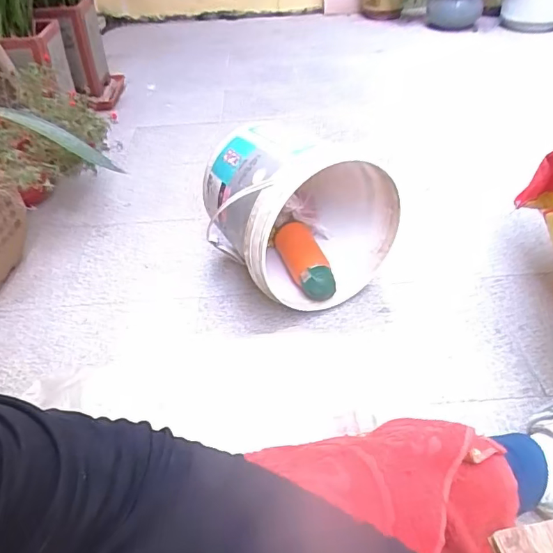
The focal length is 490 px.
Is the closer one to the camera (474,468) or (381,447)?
(381,447)

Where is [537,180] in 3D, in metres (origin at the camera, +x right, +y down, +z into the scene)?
(0.519, -0.192, 0.973)

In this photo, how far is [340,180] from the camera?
1.03 meters

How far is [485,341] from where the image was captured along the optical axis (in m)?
0.90

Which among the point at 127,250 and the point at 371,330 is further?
the point at 127,250

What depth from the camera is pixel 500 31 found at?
2.34 m

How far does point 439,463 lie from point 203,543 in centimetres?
29.3

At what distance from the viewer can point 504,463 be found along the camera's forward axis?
54.8cm

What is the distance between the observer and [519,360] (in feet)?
2.86

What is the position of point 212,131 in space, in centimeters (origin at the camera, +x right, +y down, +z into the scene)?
(-21.2, -48.4, 162.8)

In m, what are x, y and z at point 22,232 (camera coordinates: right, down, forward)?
(-0.585, -0.102, 1.126)

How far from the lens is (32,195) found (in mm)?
1174

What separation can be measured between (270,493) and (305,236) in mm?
860

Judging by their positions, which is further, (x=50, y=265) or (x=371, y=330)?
(x=50, y=265)

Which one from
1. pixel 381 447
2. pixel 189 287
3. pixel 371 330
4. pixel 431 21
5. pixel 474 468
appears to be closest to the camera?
pixel 381 447

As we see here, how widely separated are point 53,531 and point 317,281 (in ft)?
2.51

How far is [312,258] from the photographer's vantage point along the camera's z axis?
1109 millimetres

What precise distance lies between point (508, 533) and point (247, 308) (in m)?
0.71

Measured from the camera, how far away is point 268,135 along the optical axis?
1.00 metres

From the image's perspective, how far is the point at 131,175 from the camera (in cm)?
143.2

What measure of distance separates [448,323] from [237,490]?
0.75 metres

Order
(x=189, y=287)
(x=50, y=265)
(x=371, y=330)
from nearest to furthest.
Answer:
(x=371, y=330) → (x=189, y=287) → (x=50, y=265)

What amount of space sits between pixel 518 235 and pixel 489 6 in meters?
1.73
